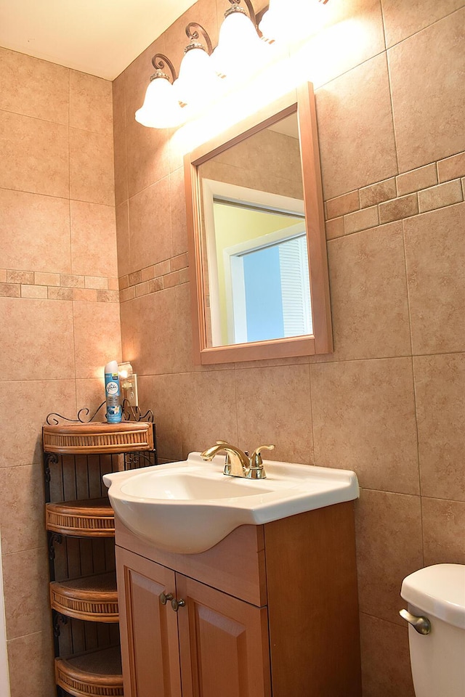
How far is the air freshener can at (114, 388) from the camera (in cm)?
205.7
